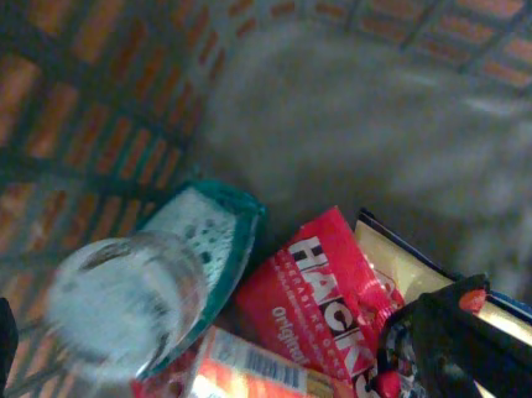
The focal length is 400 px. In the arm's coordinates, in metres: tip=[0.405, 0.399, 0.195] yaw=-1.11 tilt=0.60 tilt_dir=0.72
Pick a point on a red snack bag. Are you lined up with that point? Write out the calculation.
Red snack bag: pixel (304, 279)
Where the gripper would land if lowered straight down: (262, 258)
Offset right in the image ≈ 0.027 m
Offset up in the image ≈ -0.008 m
Image right, in the arm's axes = (cos(yaw), sin(yaw)) = (cos(-1.11), sin(-1.11)) = (0.445, -0.896)
Image up, in the arm's axes = (-sin(yaw), cos(yaw)) = (0.896, 0.445)
Move = offset right · image right + offset up · image up = 0.027 · (0.445, -0.896) + (-0.008) · (0.896, 0.445) = (0.005, -0.028) m
Goal = tip + move = (0.405, 0.399) + (0.005, -0.028) = (0.410, 0.371) m
Length of the move = √(0.005² + (-0.028)²) = 0.028 m
Lined up (within 0.02 m)? 0.028 ≥ 0.02, so no
